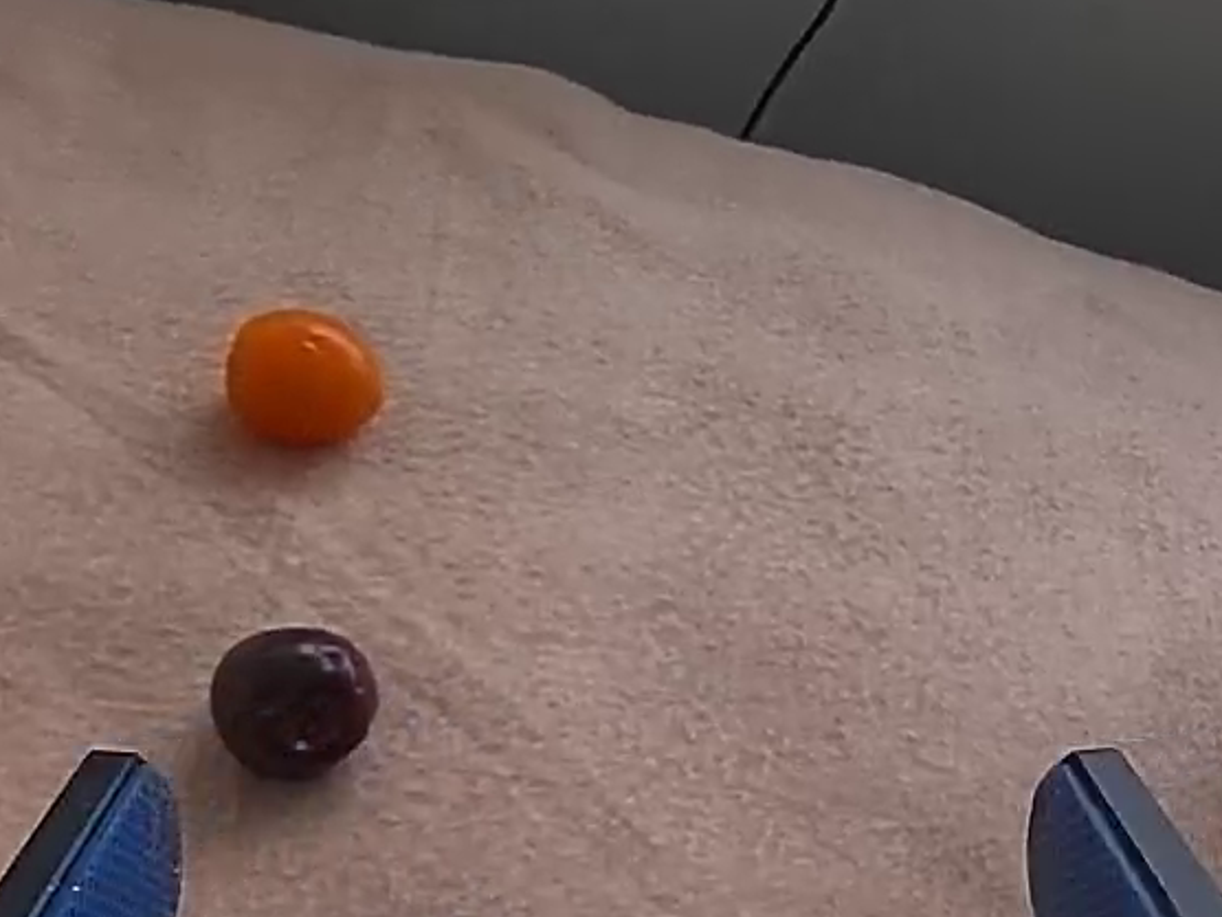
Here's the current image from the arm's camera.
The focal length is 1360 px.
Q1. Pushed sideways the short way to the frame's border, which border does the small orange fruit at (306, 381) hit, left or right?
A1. left

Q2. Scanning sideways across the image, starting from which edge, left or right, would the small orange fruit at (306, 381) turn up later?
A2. right

